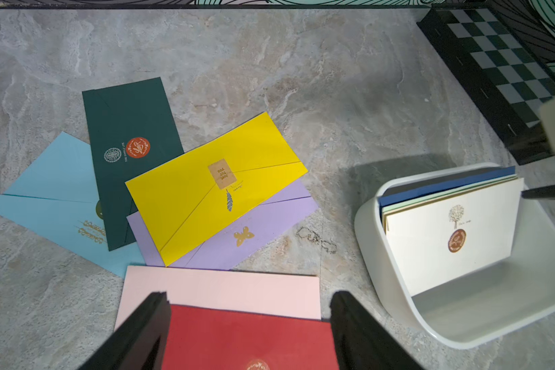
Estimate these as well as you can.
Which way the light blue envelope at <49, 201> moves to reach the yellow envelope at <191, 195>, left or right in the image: right.
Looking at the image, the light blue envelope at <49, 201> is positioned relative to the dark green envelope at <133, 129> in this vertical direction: down.
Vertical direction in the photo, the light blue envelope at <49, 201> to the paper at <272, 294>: down.
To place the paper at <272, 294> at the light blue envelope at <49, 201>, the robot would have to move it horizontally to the left in the image.
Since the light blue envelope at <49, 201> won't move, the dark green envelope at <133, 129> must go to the left in the image to meet it.
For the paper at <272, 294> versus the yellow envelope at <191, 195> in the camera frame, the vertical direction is down.
